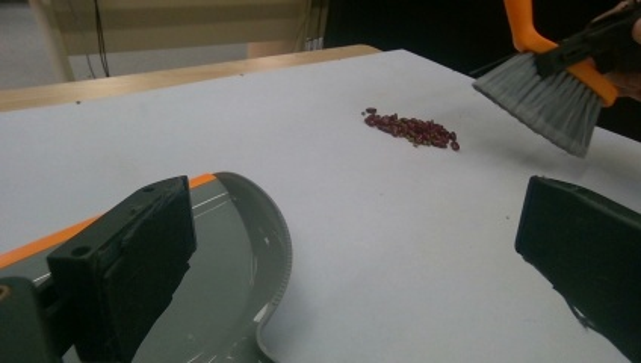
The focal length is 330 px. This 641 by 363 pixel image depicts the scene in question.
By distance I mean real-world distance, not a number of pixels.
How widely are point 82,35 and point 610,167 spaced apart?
161.8 centimetres

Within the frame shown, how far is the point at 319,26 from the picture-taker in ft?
5.772

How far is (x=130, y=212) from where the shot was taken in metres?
0.067

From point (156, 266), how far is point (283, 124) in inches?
12.34

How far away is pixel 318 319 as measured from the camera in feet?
0.633

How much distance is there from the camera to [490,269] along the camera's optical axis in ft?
0.797

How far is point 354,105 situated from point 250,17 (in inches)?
54.10

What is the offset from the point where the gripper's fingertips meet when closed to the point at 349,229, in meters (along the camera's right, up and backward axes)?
(0.013, -0.035, -0.144)

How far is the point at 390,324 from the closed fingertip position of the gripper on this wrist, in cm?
12.5

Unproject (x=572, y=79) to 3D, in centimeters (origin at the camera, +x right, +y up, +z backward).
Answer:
(25.9, 10.5, -33.5)

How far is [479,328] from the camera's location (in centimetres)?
20.3

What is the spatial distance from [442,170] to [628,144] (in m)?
0.348

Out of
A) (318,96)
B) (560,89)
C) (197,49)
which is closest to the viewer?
(560,89)

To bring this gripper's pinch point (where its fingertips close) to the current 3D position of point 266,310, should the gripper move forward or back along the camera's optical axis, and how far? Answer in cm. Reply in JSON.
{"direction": "forward", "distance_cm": 5.3}

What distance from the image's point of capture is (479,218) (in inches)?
11.39

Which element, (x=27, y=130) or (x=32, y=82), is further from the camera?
(x=32, y=82)

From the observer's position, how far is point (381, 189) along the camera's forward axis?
0.988 feet

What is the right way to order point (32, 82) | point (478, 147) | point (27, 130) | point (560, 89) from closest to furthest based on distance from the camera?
point (27, 130)
point (560, 89)
point (478, 147)
point (32, 82)

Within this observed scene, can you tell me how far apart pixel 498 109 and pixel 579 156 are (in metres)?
0.187

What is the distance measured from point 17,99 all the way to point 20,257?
0.867 ft

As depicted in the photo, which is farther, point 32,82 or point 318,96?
point 32,82

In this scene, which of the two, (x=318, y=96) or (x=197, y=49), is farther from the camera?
(x=197, y=49)

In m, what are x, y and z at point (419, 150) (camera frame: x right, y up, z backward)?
(0.112, 0.035, -0.370)

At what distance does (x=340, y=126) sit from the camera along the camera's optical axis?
38.9cm

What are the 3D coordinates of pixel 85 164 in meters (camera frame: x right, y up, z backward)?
(-0.195, 0.015, -0.270)

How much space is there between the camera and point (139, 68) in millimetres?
1416

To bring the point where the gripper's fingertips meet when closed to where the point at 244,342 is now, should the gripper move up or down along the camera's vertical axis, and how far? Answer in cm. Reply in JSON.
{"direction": "down", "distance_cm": 8.0}
